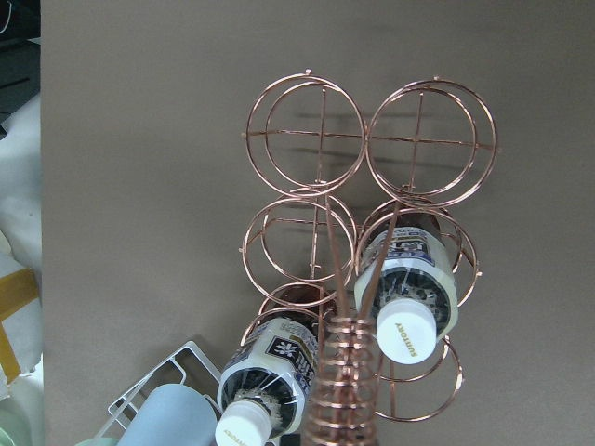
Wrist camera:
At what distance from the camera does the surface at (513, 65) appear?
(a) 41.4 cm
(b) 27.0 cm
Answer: (a) 41.4 cm
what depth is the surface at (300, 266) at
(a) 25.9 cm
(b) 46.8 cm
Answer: (b) 46.8 cm
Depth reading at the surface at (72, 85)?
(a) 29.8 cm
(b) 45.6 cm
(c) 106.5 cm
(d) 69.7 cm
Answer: (b) 45.6 cm
